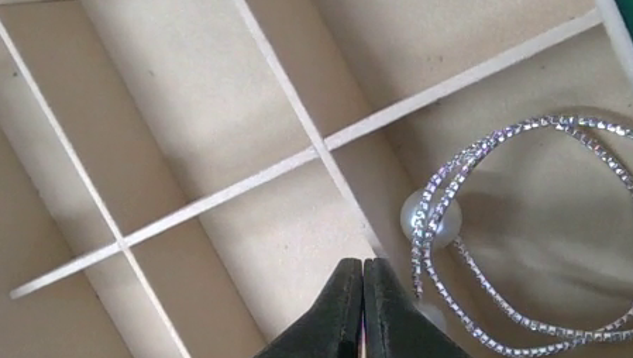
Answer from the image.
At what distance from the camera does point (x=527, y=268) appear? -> Maybe 0.159 m.
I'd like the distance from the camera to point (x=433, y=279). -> Depth: 0.156 m.
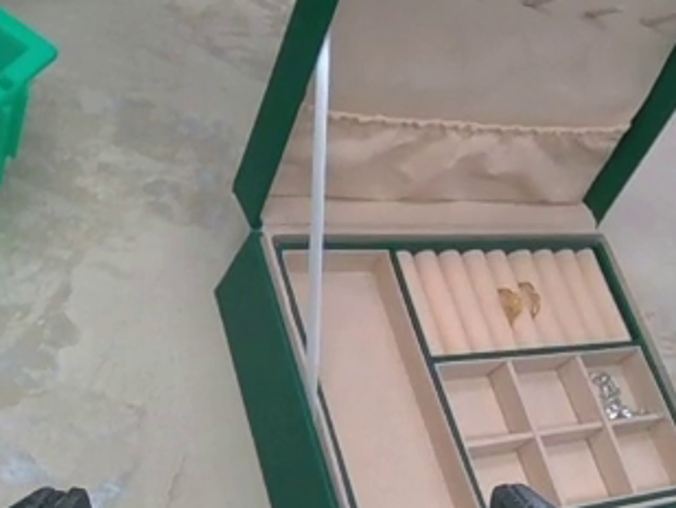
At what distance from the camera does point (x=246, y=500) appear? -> Maybe 0.436 m.
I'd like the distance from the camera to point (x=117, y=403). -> Depth: 0.436 m.
